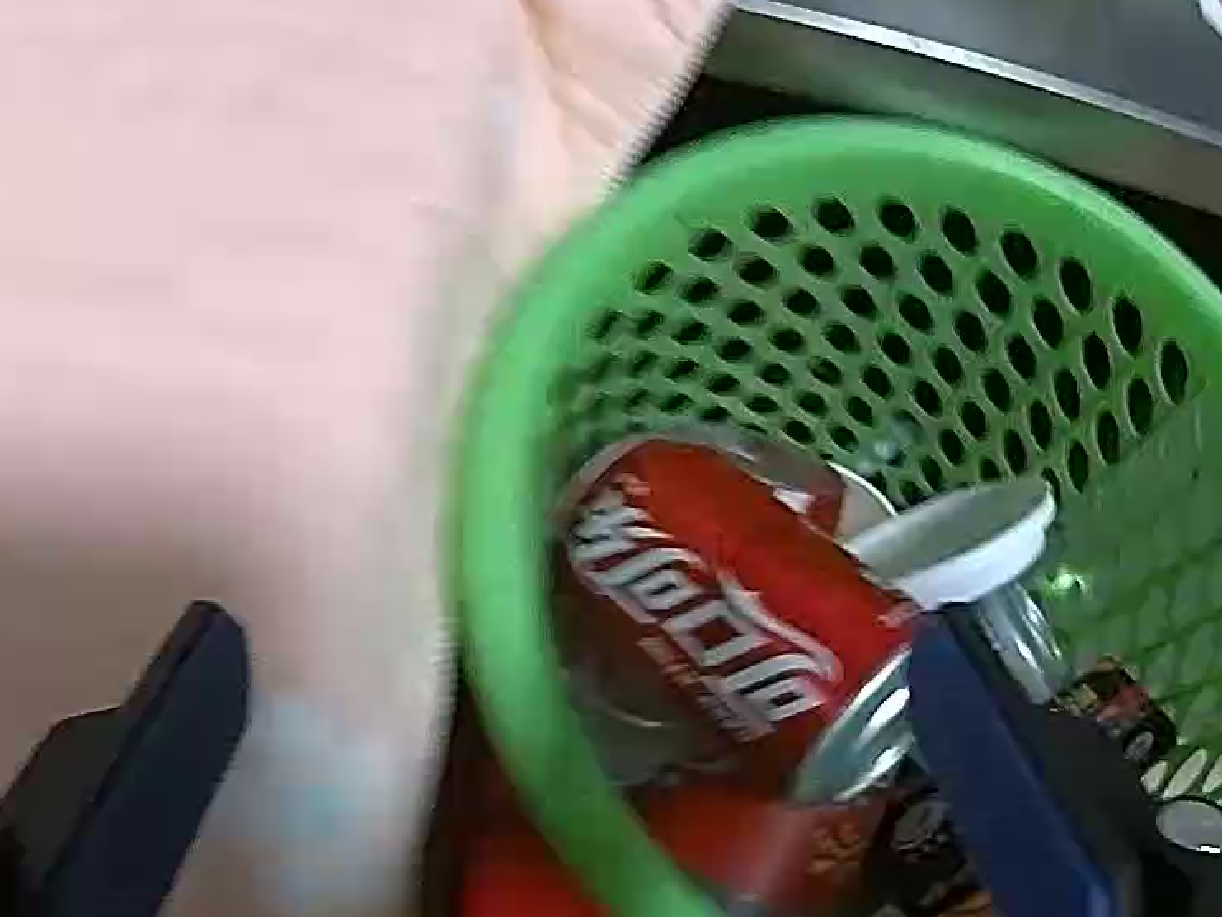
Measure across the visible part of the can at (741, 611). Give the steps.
Real size ≈ 6.5 cm
Opposite edges: (663, 708), (812, 525)
Size in pixels = √((812 − 663)² + (708 − 525)²) = 236 px
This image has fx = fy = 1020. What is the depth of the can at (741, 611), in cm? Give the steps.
Distance from the camera = focal length × real size / size in pixels = 1020 × 6.5 / 236 = 28.1 cm
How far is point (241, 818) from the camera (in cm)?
14.5
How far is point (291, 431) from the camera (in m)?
0.184
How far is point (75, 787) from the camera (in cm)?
7.7
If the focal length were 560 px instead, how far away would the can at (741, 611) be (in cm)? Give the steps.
Distance from the camera = focal length × real size / size in pixels = 560 × 6.5 / 236 = 15.4 cm
